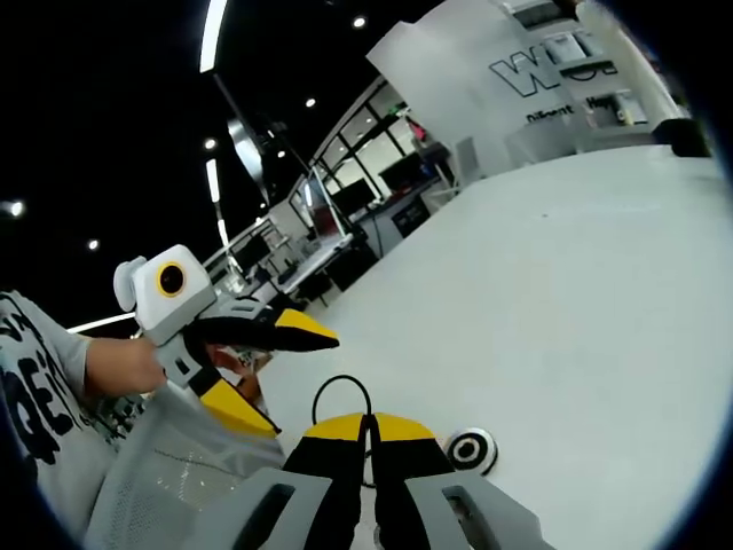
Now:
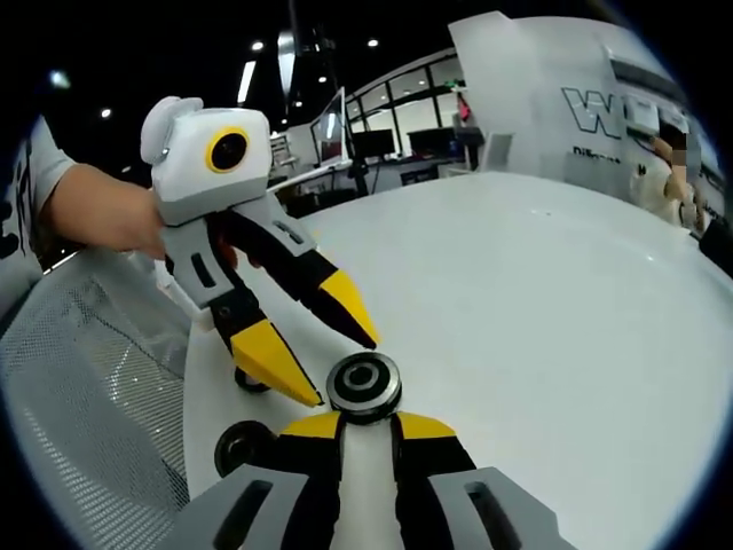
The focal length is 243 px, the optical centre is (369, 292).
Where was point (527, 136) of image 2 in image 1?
[484, 128]
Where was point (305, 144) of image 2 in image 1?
[291, 220]
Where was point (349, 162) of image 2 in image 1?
[350, 237]
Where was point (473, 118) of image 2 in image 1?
[430, 135]
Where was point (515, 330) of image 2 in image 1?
[559, 357]
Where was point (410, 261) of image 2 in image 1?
[453, 326]
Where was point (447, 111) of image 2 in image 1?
[402, 137]
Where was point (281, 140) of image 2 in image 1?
[266, 223]
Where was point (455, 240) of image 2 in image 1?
[480, 286]
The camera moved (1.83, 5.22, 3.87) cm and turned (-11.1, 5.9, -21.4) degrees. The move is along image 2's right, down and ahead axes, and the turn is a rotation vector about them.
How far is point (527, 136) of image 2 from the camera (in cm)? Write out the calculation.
Match in image 1: (484, 128)
Lens distortion: too large to triangulate
Depth ≈ 153.5 cm
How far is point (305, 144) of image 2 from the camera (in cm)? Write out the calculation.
Match in image 1: (291, 220)
Lens distortion: too large to triangulate
Depth ≈ 399.9 cm
